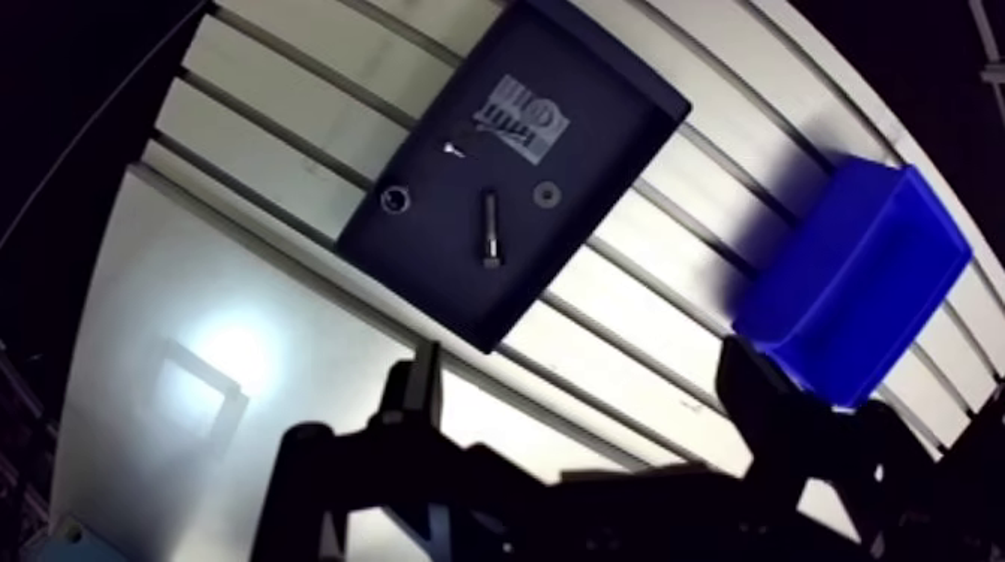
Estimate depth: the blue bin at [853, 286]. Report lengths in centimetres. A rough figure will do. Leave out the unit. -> 39
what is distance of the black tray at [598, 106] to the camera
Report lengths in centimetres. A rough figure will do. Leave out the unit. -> 35
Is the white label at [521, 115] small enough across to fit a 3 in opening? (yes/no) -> Yes
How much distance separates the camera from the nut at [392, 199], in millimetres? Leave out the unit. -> 366
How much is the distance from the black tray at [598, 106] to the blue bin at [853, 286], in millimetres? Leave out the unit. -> 253
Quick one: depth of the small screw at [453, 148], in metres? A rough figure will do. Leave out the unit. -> 0.35
